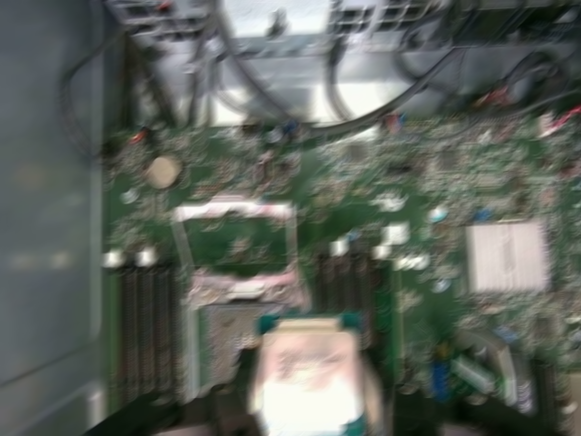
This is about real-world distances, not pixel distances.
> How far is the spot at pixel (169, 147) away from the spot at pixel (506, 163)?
around 216mm
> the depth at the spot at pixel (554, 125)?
around 218mm
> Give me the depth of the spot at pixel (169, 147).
around 234mm
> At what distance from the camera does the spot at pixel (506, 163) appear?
around 227mm
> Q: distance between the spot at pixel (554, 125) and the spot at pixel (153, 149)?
around 251mm
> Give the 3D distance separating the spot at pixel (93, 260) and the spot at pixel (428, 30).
around 262mm
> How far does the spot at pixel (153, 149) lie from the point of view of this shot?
around 234mm
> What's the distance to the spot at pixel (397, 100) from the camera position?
around 218mm
